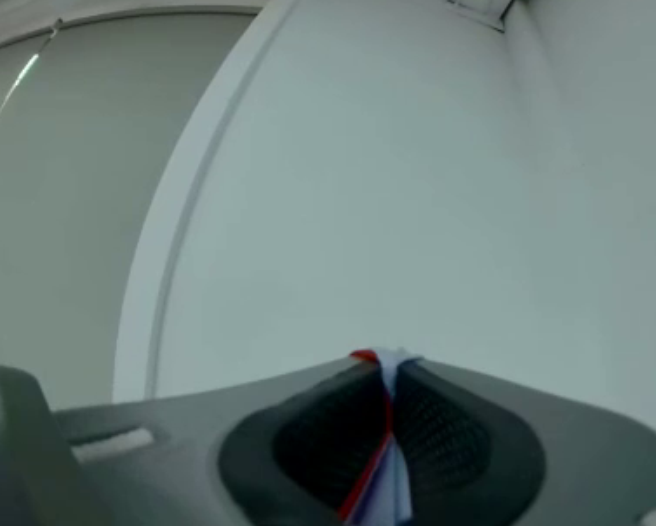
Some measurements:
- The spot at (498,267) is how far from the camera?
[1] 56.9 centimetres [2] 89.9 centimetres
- [1] 56.9 centimetres
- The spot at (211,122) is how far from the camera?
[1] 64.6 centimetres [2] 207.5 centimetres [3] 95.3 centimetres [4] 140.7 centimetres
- [1] 64.6 centimetres
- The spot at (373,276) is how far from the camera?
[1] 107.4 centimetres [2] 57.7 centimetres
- [2] 57.7 centimetres
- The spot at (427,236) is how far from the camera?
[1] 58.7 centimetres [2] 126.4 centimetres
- [1] 58.7 centimetres
